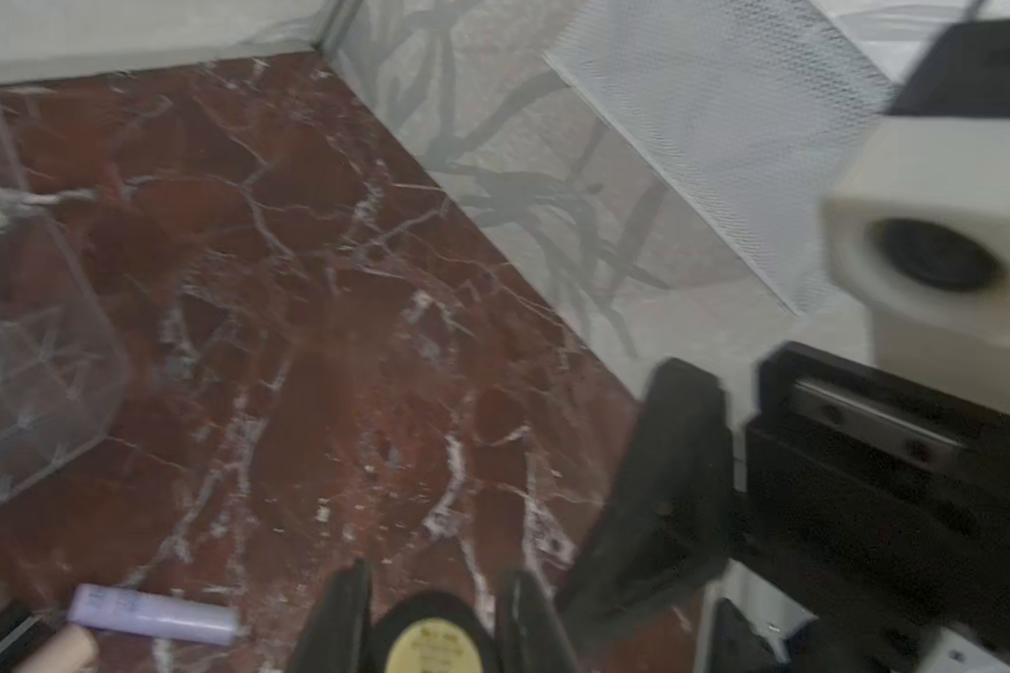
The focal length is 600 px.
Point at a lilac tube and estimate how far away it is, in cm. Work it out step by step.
Position in the image: (107, 606)
Edges: (72, 603), (238, 627)
Size in pixels = sqrt((238 - 72)^2 + (627 - 603)^2) = 168 px
Physical size ≈ 8.3 cm
Depth = focal length * physical size / size in pixels = 600 * 8.3 / 168 = 29.6 cm
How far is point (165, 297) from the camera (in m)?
0.438
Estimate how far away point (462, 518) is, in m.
0.468
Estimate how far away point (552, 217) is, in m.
0.778
